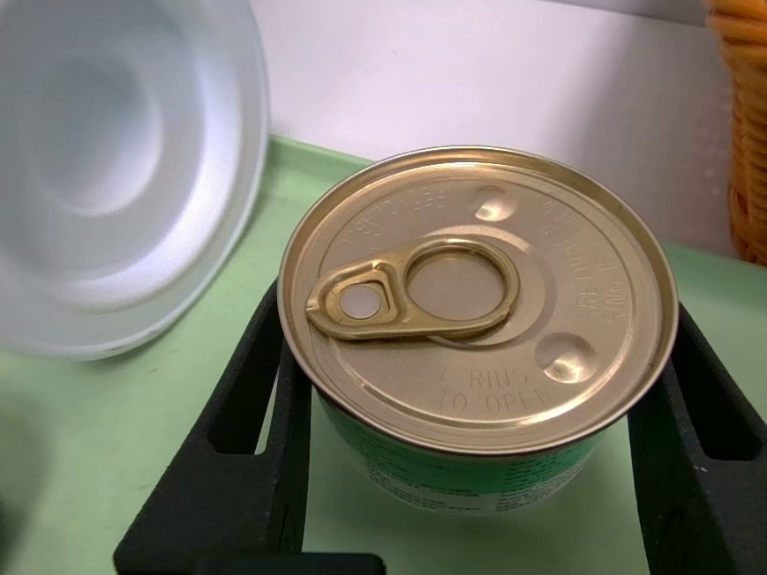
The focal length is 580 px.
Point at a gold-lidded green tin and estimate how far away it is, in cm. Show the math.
Position in the image: (478, 289)
Endpoints: (325, 194), (602, 429)
Apparent size = √((602 - 325)² + (429 - 194)²) = 363 px
Actual size ≈ 7.2 cm
Depth = focal length × actual size / apparent size = 580 × 7.2 / 363 = 11.5 cm
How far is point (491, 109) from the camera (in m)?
0.247
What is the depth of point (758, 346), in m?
0.161
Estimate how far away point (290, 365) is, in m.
0.105
